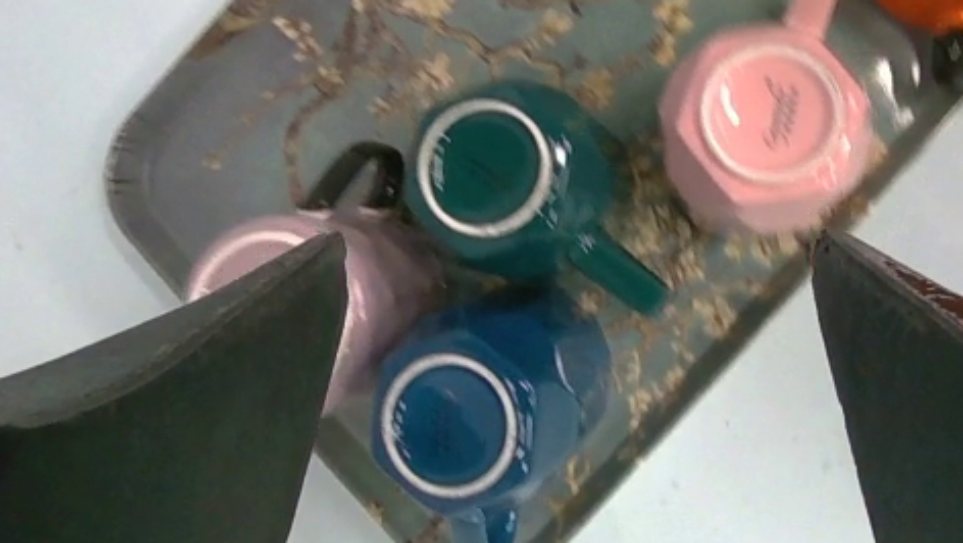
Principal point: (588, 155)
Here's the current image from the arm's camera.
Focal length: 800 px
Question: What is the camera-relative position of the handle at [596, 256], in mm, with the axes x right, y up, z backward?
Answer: (3, -38, -303)

